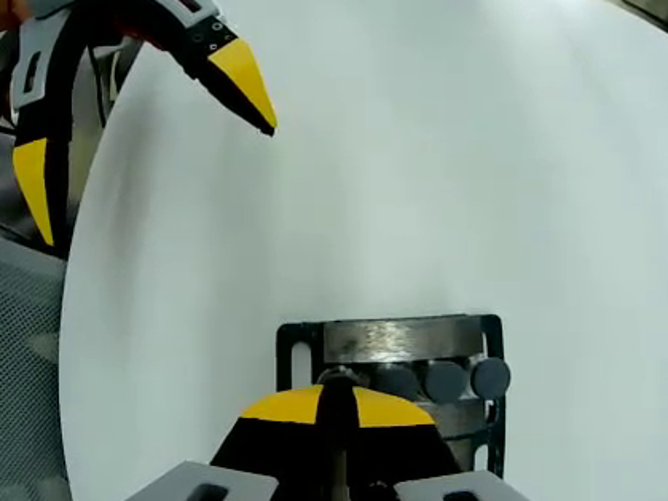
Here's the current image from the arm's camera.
> Which is farther away in this picture, point column 357, row 189 or point column 436, row 331?
Point column 357, row 189
> Range to the vise at column 392, row 335 in inches?
6.2 inches
> Tell me which of point column 292, row 375 and point column 569, row 133 is more distant from the lens.
Point column 569, row 133
